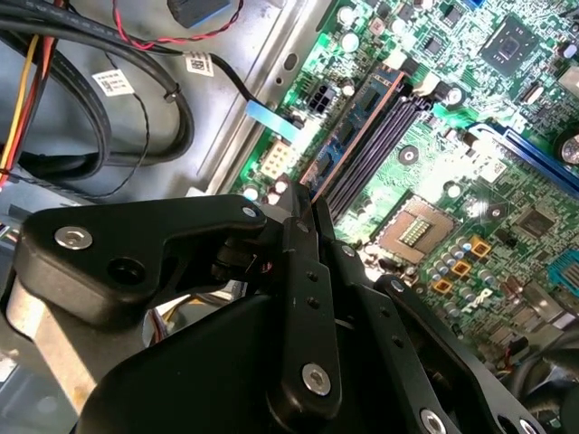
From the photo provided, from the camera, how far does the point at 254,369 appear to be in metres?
0.07

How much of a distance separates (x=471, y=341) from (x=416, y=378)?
0.846 feet

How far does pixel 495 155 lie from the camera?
21.3cm

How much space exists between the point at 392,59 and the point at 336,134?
46 mm

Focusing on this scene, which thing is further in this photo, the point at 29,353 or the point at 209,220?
the point at 209,220

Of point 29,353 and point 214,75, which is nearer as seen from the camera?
point 29,353

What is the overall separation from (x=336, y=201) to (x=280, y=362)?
161 millimetres

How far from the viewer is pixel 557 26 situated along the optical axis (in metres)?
0.18

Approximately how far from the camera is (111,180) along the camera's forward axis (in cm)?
22.7

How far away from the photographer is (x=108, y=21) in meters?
0.18

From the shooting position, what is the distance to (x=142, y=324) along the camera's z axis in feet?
0.23

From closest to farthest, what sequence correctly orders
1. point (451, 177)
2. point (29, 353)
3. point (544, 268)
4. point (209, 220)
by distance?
point (29, 353)
point (209, 220)
point (451, 177)
point (544, 268)

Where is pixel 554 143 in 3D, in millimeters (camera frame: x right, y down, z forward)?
(157, -43, 210)

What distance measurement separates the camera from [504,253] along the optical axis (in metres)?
0.25

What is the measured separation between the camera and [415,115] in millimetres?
194

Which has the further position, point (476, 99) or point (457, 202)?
point (457, 202)

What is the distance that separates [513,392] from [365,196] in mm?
158

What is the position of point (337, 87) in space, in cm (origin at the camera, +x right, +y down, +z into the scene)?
(2.6, -6.9, 19.0)

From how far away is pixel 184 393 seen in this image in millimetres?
57

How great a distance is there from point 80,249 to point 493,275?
26.9 cm

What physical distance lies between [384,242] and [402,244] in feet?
0.04

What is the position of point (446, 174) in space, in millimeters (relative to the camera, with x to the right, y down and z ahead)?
(96, -26, 218)

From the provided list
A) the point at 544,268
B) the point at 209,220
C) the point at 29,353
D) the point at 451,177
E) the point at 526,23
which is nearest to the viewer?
the point at 29,353
